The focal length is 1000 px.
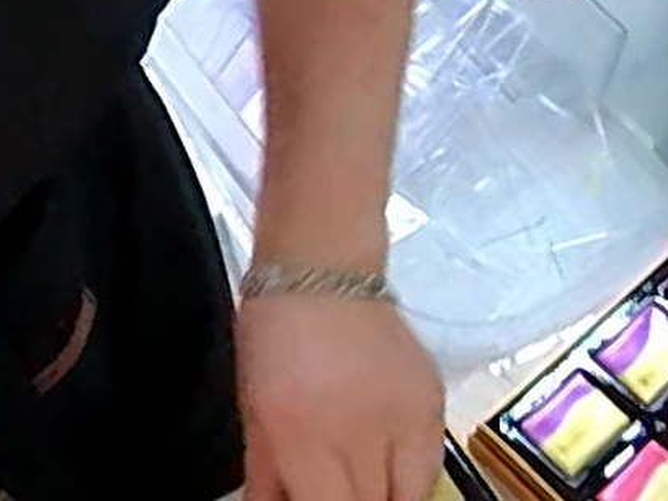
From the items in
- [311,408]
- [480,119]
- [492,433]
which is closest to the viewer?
[311,408]

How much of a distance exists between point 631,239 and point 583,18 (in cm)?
25.1

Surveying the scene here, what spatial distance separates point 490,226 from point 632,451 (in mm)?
625

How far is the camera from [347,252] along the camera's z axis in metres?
0.391

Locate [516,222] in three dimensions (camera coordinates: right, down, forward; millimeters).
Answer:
(189, -29, 1033)

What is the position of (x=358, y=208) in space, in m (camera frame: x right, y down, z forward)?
(0.010, -0.016, 0.390)

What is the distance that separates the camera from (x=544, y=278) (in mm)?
1018

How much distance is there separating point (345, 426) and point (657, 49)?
0.793m

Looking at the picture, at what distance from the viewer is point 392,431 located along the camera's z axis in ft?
1.167

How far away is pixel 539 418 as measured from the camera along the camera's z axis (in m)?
0.445

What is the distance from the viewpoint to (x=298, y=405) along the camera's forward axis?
1.124 ft

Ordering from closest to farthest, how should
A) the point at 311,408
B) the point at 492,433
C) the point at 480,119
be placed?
the point at 311,408 → the point at 492,433 → the point at 480,119

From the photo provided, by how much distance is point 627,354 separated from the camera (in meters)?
0.462

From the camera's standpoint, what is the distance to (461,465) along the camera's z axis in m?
0.429

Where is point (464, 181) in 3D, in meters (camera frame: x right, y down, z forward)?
(0.138, -0.072, 1.055)

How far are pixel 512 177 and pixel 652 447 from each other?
636 millimetres

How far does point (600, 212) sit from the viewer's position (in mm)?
1019

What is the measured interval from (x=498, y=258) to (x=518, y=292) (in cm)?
4.1

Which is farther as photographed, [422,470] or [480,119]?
[480,119]

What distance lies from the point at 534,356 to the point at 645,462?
0.083 m

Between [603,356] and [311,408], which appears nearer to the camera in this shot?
[311,408]

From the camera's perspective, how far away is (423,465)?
370mm
